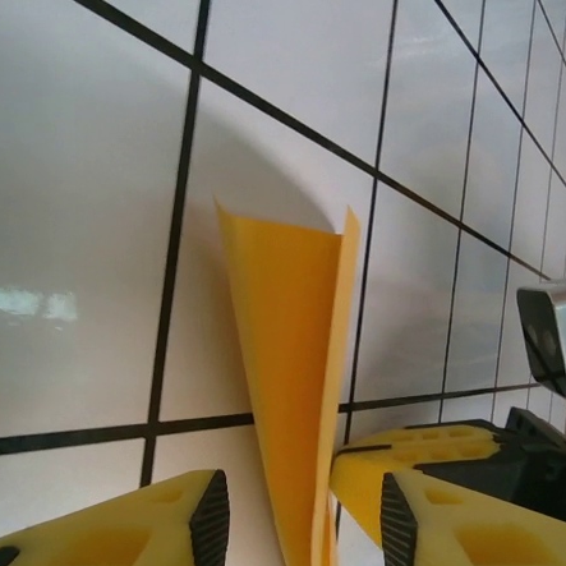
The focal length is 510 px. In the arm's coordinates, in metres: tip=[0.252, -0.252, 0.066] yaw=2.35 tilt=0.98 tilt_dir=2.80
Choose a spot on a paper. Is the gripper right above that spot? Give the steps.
Paper: at (289, 332)
Going straight down, the gripper lands at: (121, 430)
Gap right in the picture: about 0.054 m
Gap up in the picture: about 0.020 m
Picture right, in the arm's axes = (cos(yaw), sin(yaw)) = (cos(2.35), sin(2.35)) = (-0.703, 0.711)
Picture up, in the arm's axes = (-sin(yaw), cos(yaw)) = (-0.711, -0.703)
Move = gap right * picture right + gap up * picture up = 0.054 * (-0.703, 0.711) + 0.020 * (-0.711, -0.703) = (-0.052, 0.024) m
Goal = tip + move = (0.252, -0.252) + (-0.052, 0.024) = (0.200, -0.228) m
Distance to move = sqrt((-0.052)^2 + 0.024^2) = 0.057 m
Lined up (within 0.02 m)? 0.057 >= 0.02, so no
